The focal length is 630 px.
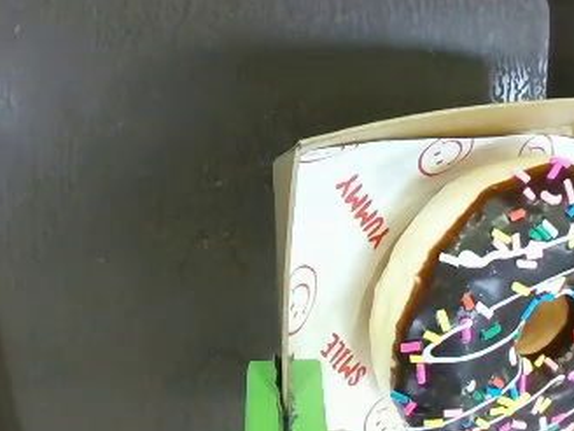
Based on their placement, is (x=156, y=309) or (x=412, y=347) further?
(x=156, y=309)

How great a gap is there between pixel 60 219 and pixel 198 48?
93mm

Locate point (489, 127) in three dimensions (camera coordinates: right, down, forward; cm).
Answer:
(5.1, -2.2, 15.4)

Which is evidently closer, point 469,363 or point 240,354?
point 469,363

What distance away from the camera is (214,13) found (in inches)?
9.21

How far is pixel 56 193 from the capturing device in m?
0.25

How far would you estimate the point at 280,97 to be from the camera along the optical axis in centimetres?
24.4

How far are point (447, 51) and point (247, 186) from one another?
9.7 centimetres

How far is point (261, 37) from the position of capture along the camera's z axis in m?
0.24

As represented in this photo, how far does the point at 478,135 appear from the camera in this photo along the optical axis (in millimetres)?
156

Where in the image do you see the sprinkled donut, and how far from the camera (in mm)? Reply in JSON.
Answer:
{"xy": [518, 309], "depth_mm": 152}

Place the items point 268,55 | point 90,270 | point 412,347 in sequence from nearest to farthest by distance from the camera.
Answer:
point 412,347 → point 268,55 → point 90,270

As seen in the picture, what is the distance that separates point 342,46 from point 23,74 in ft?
0.42

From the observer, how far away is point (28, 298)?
267mm

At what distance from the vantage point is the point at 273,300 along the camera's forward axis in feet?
0.89

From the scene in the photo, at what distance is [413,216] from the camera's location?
0.16 m

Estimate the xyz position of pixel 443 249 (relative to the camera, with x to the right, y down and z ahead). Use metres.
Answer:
(0.037, 0.008, 0.147)

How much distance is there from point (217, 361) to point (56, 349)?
0.07 metres
